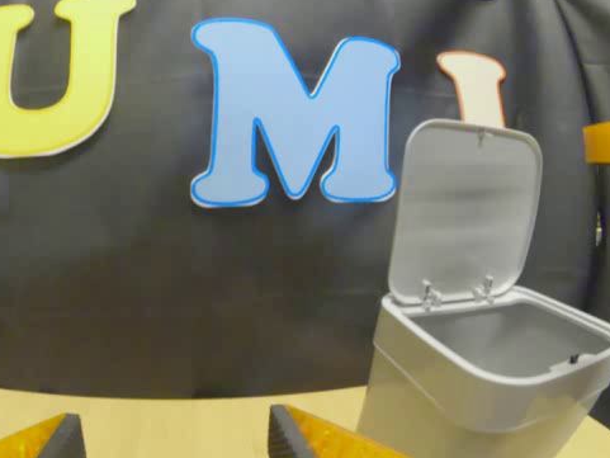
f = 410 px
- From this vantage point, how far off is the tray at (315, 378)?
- I can't tell, because I don't see any tray.
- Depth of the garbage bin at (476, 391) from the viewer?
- The camera is 26 centimeters from the garbage bin at (476, 391).
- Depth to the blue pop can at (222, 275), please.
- This image doesn't seem to have a blue pop can in it.
